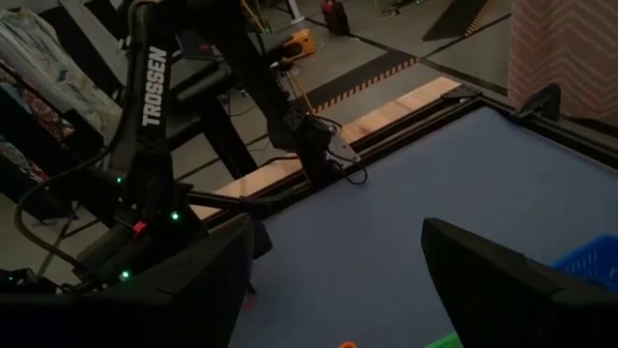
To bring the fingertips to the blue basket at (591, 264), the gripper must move 29 cm to the right, 15 cm down and 19 cm forward.
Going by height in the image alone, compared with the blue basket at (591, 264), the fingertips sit higher.
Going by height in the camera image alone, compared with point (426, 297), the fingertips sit higher.
